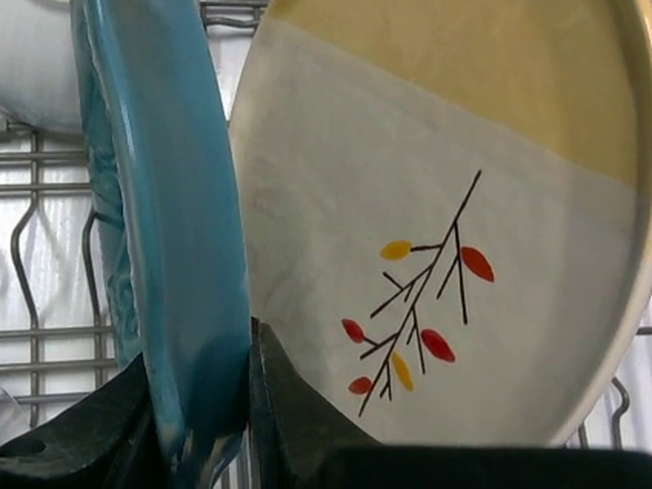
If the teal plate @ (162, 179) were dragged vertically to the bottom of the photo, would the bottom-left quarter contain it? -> yes
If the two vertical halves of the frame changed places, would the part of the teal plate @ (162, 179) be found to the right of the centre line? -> yes
